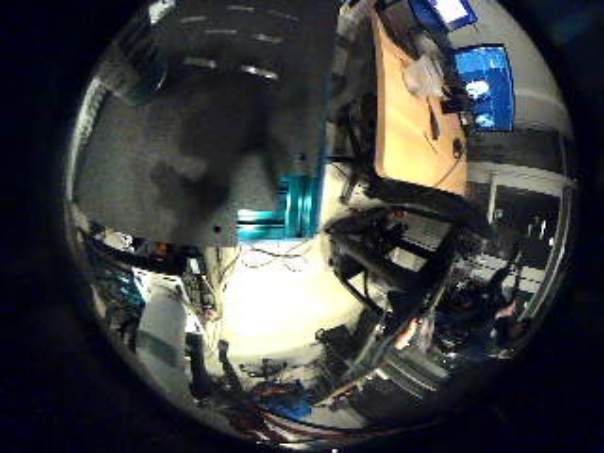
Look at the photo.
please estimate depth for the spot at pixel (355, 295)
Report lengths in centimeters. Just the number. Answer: 78.8
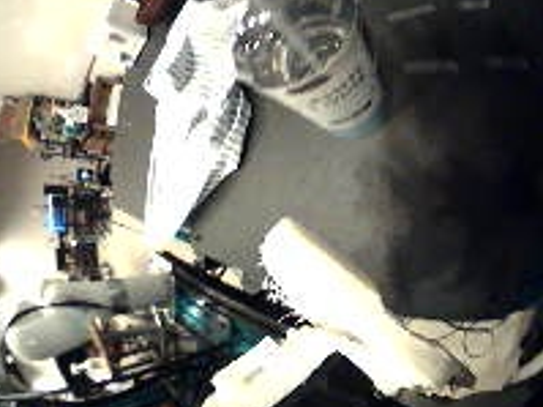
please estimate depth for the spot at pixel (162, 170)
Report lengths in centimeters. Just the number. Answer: 37.8
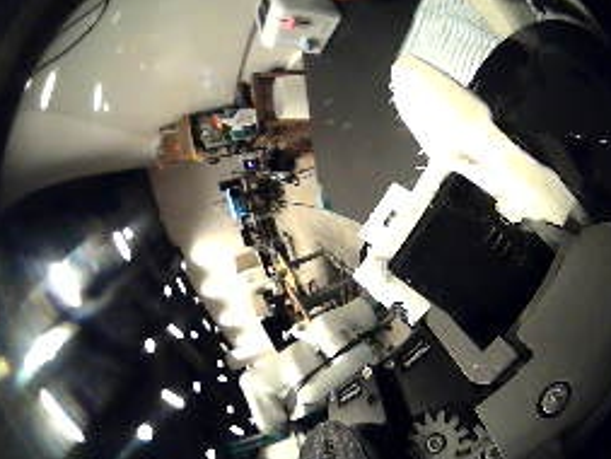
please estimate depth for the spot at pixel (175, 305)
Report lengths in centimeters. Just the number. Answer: 446.1
